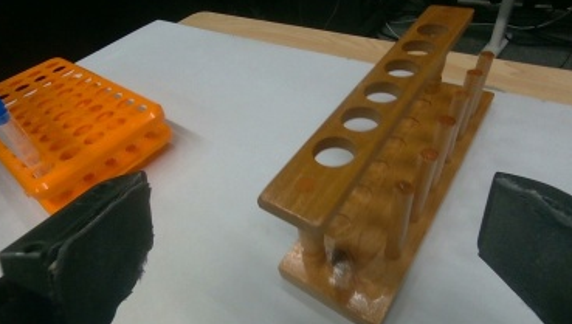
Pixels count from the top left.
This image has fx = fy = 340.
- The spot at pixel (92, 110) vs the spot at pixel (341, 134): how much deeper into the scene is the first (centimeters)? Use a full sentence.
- The depth of the spot at pixel (92, 110) exceeds that of the spot at pixel (341, 134) by 14.1 cm.
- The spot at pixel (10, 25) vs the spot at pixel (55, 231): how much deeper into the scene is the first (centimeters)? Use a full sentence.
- The depth of the spot at pixel (10, 25) exceeds that of the spot at pixel (55, 231) by 80.7 cm.
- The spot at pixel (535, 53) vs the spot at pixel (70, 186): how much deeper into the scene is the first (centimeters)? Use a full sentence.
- The depth of the spot at pixel (535, 53) exceeds that of the spot at pixel (70, 186) by 119.9 cm.
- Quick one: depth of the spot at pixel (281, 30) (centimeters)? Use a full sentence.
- As far as I can tell, the spot at pixel (281, 30) is 55.1 cm from the camera.
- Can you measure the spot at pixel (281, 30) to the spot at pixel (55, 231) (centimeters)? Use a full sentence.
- The actual distance between the spot at pixel (281, 30) and the spot at pixel (55, 231) is close to 54.3 cm.
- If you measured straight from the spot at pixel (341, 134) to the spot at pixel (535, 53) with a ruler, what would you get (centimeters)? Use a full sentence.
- The direct distance between the spot at pixel (341, 134) and the spot at pixel (535, 53) works out to 171.2 cm.
